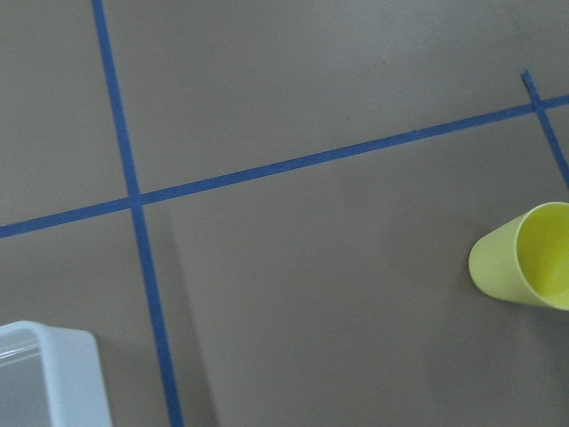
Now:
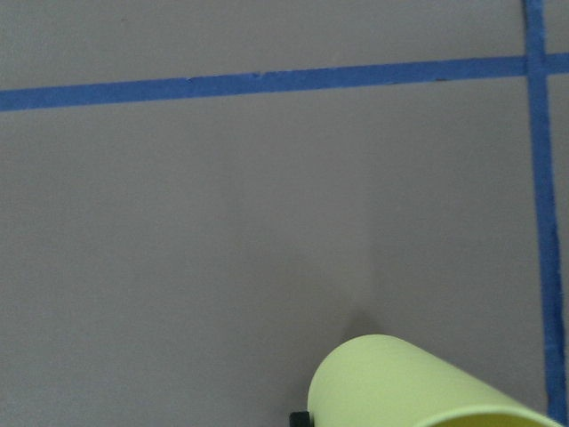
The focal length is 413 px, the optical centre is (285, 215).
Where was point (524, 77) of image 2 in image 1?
[535, 112]
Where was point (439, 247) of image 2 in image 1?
[523, 197]
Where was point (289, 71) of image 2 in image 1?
[430, 127]
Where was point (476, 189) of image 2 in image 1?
[530, 166]
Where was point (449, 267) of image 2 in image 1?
[530, 206]
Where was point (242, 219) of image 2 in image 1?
[427, 200]
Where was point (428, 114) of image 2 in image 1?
[498, 136]
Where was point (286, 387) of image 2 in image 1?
[472, 280]
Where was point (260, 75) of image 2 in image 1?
[417, 131]
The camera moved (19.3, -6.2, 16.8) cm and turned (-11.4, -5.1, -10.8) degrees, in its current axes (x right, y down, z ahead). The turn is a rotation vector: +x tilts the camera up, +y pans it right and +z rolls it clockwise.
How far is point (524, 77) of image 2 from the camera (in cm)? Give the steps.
In image 1: (535, 112)
Lens distortion: small
Corrected for the turn = (535, 112) rotated by (11.4, 5.1, 10.8) degrees = (632, 70)
Disparity in x = 632 - 524 = 108 px
Pixels from centre = 632 - 285 = 347 px
Depth = (focal length × move right - pixels from centre × move ahead) / disparity = (413 × 19.3 - 347 × 16.8) / 108 = (7970.9 - 5829.6) / 108 = 2141.3 / 108 = 19.8 cm
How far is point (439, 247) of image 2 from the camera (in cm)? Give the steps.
In image 1: (523, 197)
Lens distortion: small
Corrected for the turn = (523, 197) rotated by (11.4, 5.1, 10.8) degrees = (587, 163)
Disparity in x = 587 - 439 = 148 px
Pixels from centre = 587 - 285 = 302 px
Depth = (focal length × move right - pixels from centre × move ahead) / disparity = (413 × 19.3 - 302 × 16.8) / 148 = (7970.9 - 5073.6) / 148 = 2897.3 / 148 = 19.6 cm
